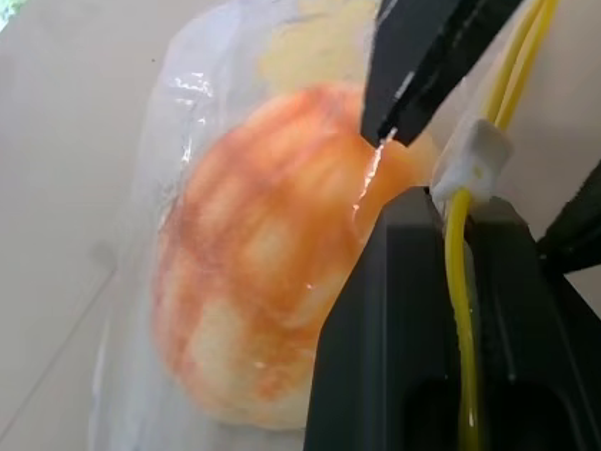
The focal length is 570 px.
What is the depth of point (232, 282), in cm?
12.2
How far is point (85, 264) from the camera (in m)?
0.213
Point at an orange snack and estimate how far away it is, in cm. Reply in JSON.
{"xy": [269, 224], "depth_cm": 12.1}
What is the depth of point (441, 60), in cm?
7.2
